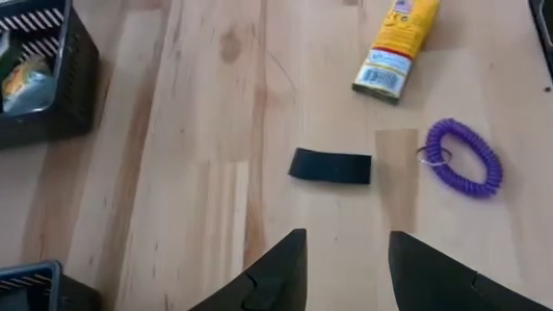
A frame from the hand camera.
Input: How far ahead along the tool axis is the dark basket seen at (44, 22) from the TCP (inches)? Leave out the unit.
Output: 8.3
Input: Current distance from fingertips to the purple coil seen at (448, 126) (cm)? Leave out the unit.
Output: 16.4
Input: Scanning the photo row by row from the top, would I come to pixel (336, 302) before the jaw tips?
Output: no
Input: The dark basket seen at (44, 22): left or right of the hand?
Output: left
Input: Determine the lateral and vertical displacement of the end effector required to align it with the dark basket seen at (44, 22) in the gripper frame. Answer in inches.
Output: left by 9.3 / up by 3.6
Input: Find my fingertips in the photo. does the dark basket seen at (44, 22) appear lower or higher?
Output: higher
